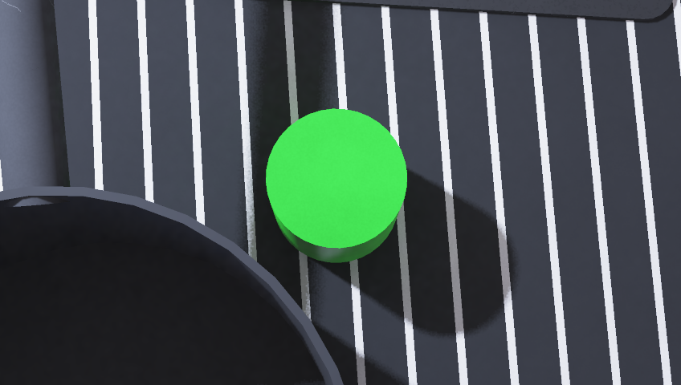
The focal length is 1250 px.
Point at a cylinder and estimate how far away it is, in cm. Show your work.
Pixel: (336, 184)
Edges: (272, 206), (405, 162)
Size in the image = sqrt((405 - 272)**2 + (206 - 162)**2) = 140 px
Real size ~ 5.2 cm
Depth = focal length * real size / size in the image = 1250 * 5.2 / 140 = 46.4 cm
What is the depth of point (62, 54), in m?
0.525
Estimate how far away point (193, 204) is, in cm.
51.6
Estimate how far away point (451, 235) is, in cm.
51.5
